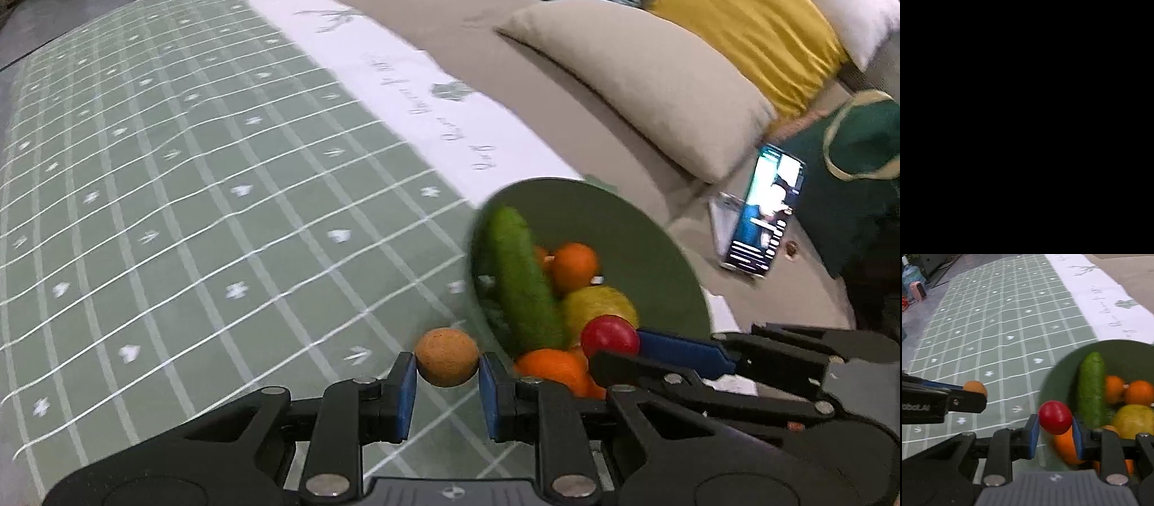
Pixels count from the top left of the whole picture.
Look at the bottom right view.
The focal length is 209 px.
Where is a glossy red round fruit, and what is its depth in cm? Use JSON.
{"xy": [1055, 417], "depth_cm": 13.9}
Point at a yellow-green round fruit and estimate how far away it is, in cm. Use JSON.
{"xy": [1136, 420], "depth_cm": 21.7}
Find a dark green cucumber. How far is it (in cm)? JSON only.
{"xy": [1091, 389], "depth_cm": 25.3}
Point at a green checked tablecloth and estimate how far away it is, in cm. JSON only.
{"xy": [1003, 316], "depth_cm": 52.4}
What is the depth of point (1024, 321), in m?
0.49
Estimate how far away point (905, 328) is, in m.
1.55
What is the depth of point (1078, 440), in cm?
10.6
